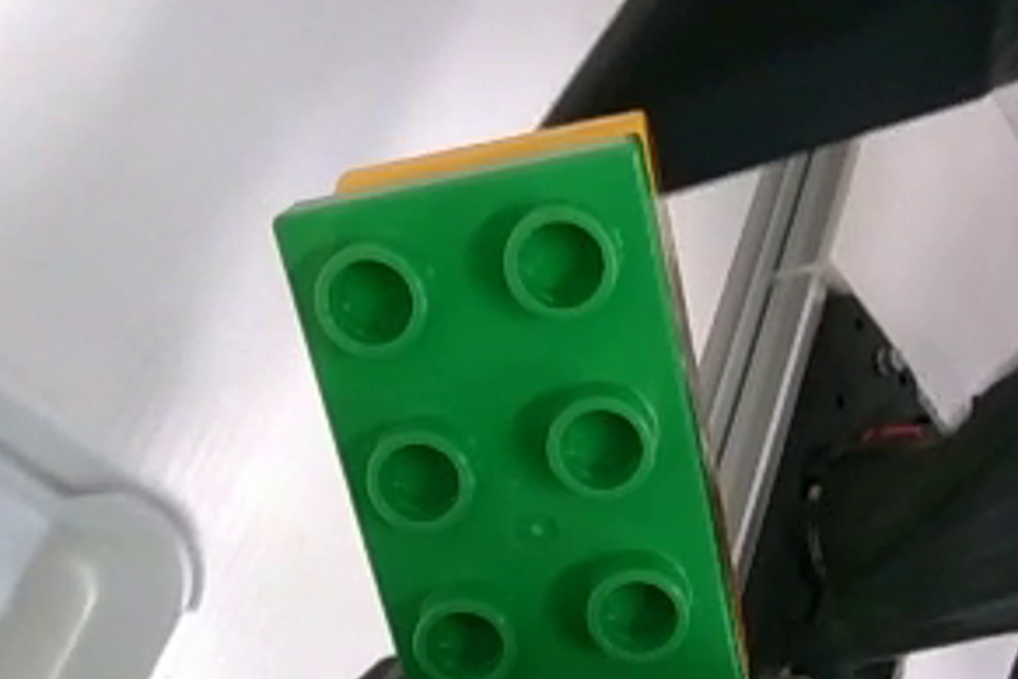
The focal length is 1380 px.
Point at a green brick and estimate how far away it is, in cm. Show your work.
Location: (529, 519)
Opposite edges: (360, 524), (706, 452)
Apparent span = sqrt((706 - 360)^2 + (524 - 452)^2) = 353 px
Real span ≈ 3.2 cm
Distance from the camera = focal length * real span / apparent span = 1380 * 3.2 / 353 = 12.5 cm
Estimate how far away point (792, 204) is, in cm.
57.1
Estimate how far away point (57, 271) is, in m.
0.312
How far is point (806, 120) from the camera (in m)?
0.186
